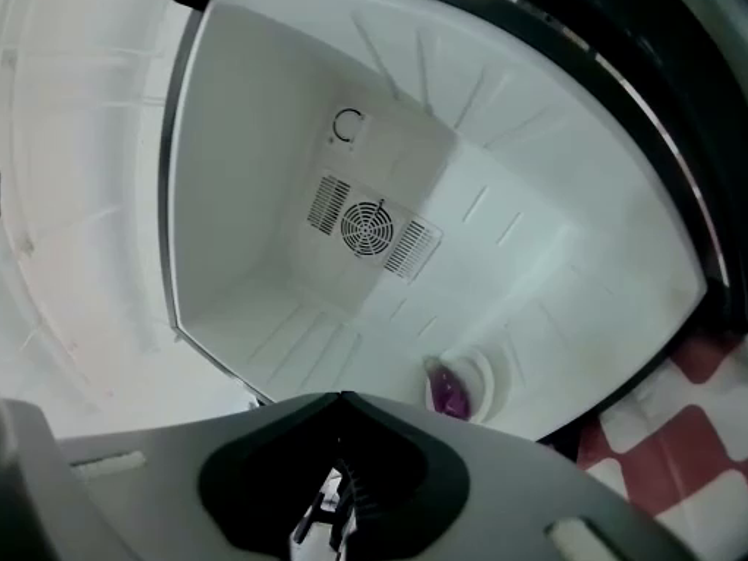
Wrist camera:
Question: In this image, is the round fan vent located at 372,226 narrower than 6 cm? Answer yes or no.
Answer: No

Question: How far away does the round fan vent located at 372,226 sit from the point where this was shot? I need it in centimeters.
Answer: 33 cm

